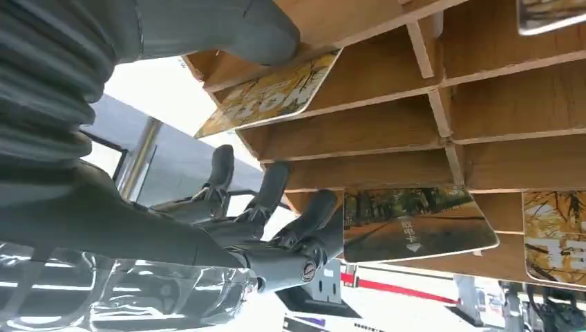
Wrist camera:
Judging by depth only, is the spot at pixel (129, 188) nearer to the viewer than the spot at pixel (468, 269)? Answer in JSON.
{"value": false}

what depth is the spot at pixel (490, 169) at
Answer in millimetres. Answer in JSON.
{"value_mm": 120}

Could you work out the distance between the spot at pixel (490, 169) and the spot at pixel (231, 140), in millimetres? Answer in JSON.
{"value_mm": 340}

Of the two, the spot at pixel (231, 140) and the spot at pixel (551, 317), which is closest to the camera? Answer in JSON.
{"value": "spot at pixel (231, 140)"}

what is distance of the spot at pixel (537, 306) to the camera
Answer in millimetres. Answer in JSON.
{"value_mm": 1670}

